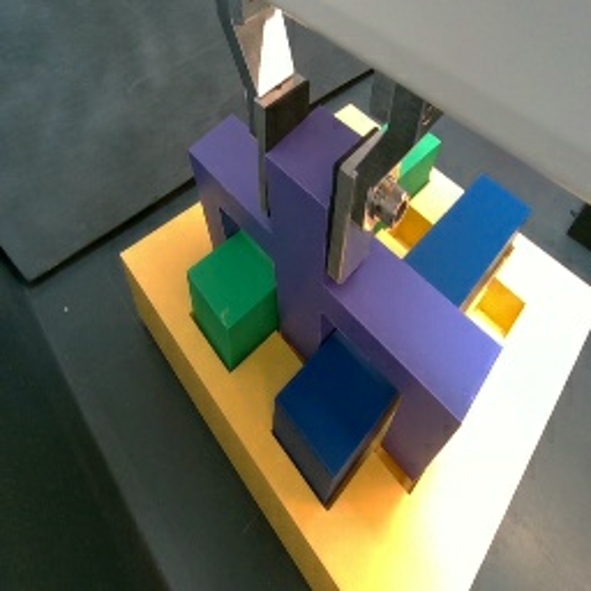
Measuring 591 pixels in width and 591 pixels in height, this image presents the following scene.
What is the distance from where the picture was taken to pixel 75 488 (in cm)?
17.7

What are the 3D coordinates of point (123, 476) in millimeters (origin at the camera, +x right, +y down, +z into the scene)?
(-100, 81, 217)

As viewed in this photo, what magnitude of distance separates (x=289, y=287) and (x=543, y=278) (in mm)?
189

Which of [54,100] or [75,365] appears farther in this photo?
[54,100]

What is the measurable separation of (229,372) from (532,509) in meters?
0.198

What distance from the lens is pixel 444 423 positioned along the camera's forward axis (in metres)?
0.131

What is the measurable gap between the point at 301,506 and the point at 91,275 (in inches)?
8.81

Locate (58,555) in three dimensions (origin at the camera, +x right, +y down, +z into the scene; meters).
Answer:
(-0.090, 0.075, 0.140)

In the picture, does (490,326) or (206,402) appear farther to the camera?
(490,326)

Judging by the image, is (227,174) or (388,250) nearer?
(388,250)

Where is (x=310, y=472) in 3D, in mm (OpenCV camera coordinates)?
(10, 58, 161)

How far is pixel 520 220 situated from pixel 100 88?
32.5 centimetres

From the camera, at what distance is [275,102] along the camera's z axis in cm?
12.7

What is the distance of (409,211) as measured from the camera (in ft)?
0.901

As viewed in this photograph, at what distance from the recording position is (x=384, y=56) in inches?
2.92

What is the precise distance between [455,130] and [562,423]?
11.14 inches

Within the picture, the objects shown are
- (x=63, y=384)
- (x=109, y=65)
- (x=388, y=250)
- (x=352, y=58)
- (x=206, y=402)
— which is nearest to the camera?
(x=388, y=250)

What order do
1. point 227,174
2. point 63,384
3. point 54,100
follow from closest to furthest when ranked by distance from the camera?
point 227,174 < point 63,384 < point 54,100

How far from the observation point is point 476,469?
0.179 m

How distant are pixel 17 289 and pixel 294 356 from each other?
21.4 centimetres

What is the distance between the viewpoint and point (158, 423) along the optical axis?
23.4cm

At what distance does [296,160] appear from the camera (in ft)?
0.429

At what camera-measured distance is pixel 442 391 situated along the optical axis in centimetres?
12.8
